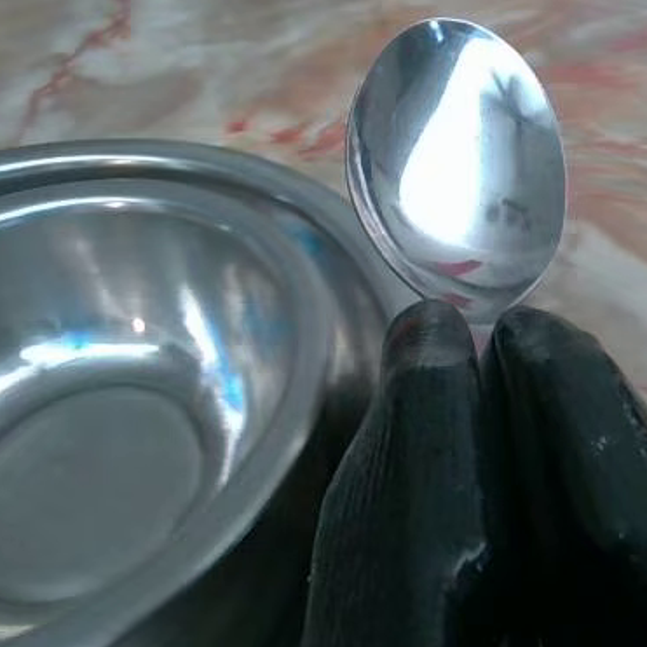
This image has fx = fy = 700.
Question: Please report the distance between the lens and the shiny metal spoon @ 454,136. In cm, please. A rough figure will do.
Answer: 13 cm.

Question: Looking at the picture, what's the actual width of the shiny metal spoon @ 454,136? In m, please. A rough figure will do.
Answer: Maybe 0.05 m.

